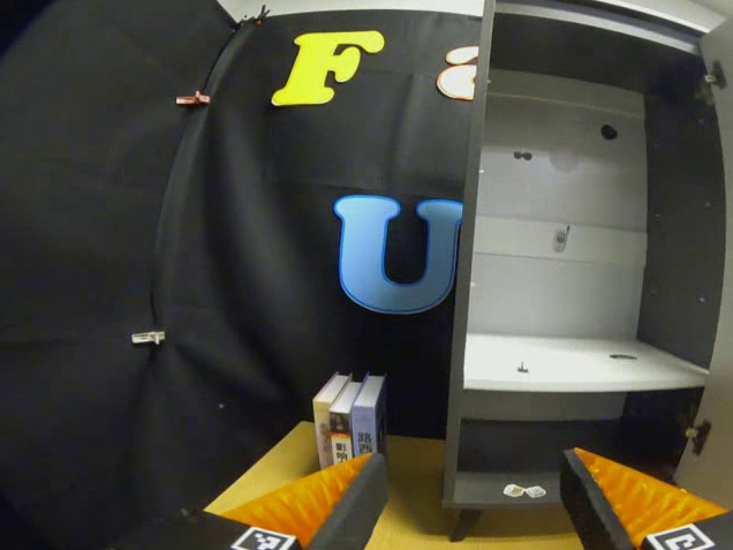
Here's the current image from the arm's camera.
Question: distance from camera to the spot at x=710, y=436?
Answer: ~27.2cm.

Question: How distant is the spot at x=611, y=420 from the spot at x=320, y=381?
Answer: ~69.4cm.

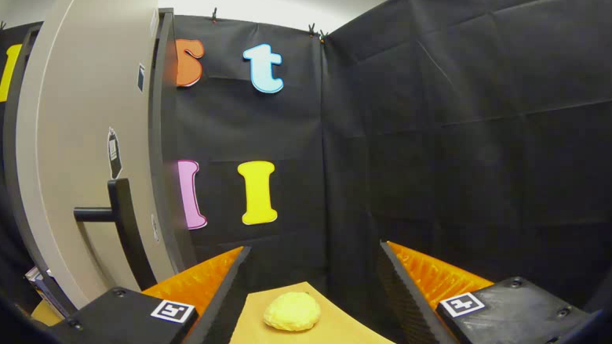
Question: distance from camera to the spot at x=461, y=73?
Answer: ~55.2cm.

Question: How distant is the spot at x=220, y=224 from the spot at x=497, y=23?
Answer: ~118.9cm.

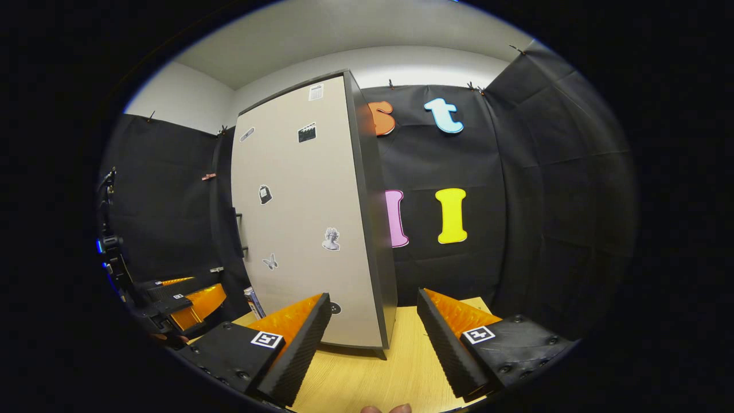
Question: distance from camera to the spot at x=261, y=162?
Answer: ~39.8cm.

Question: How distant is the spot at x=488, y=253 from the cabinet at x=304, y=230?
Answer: ~90.8cm.

